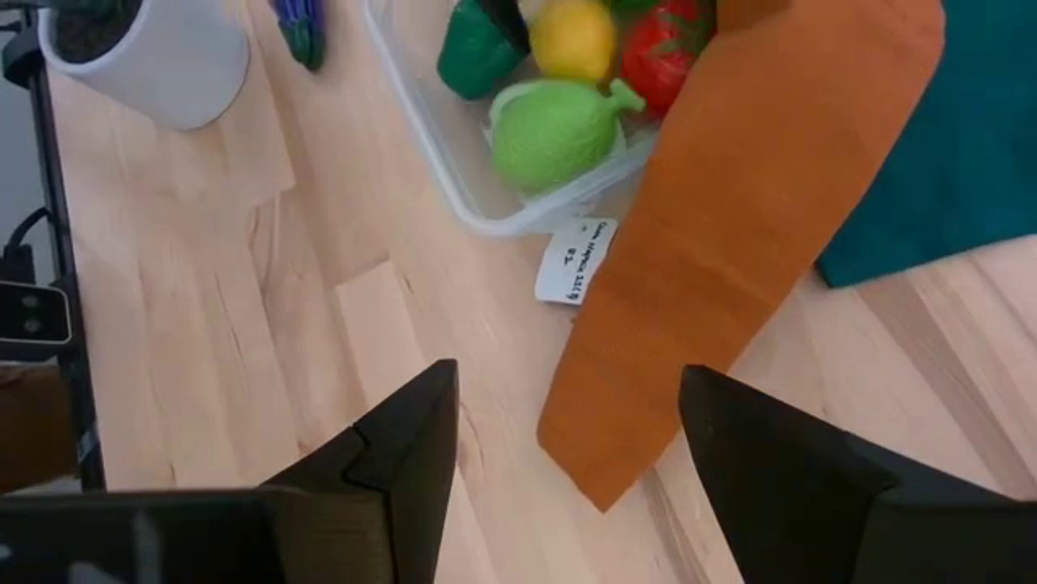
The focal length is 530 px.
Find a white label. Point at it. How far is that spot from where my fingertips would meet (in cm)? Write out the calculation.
Where the fingertips would meet: pixel (564, 386), depth ≈ 10.9 cm
White label: pixel (577, 249), depth ≈ 27.0 cm
Forward = object depth − fingertip depth = 27.0 − 10.9 = 16.1 cm
Right of the fingertips ≈ 2.2 cm
Down from the fingertips ≈ -4.3 cm
Distance = √(forward² + right² + down²) = √(16.1² + 2.2² + (-4.3)²) = 16.8 cm
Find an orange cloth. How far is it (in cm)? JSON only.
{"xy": [807, 80], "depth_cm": 18.4}
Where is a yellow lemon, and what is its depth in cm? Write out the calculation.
Location: (574, 26)
Edge pixels: (530, 34), (614, 43)
Span in the image = √((614 − 530)² + (43 − 34)²) = 84 px
True span ≈ 4.4 cm
Depth = focal length × true span / span in the image = 530 × 4.4 / 84 = 27.8 cm
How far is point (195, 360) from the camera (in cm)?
34.3
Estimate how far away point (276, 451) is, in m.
0.313
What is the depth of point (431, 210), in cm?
31.1
